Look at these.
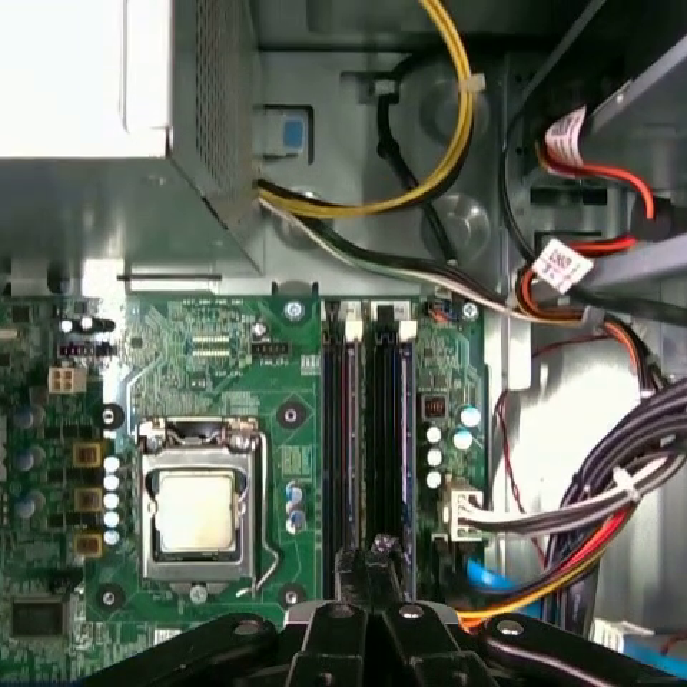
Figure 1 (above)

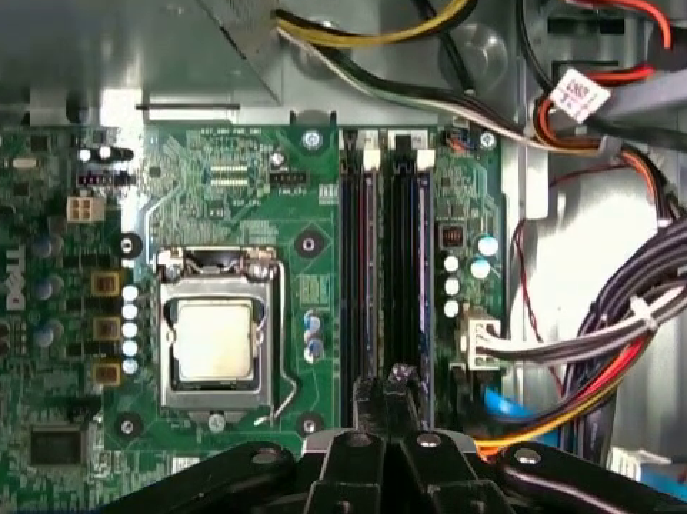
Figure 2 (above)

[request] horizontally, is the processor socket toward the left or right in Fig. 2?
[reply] left
